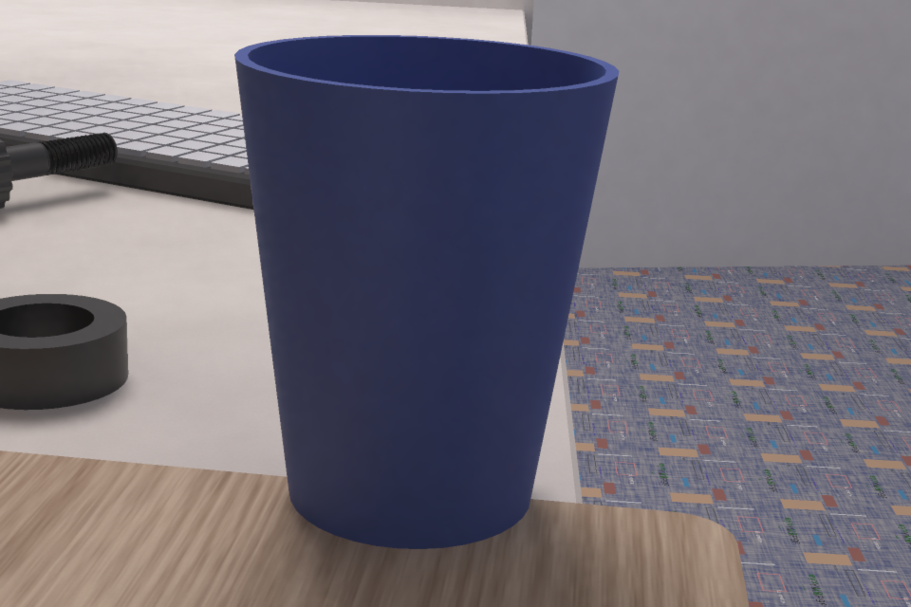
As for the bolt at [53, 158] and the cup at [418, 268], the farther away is the bolt.
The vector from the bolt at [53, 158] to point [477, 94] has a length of 39 centimetres.
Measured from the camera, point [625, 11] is 367 centimetres away.
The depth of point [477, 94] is 28 centimetres.
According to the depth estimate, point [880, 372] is 318 centimetres from the camera.
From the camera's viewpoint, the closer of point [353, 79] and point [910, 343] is point [353, 79].
